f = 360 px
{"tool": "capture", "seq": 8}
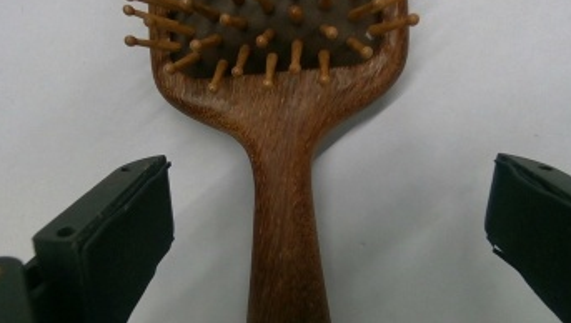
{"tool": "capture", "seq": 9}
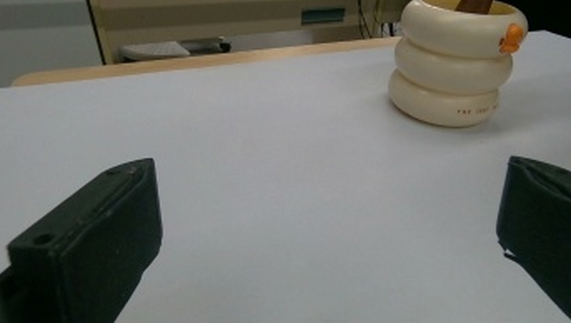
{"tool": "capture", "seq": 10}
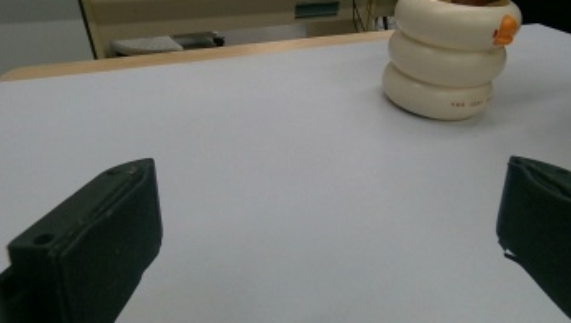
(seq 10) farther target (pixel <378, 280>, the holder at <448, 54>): The holder at <448, 54>.
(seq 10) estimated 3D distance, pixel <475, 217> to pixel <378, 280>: 0.09 meters.
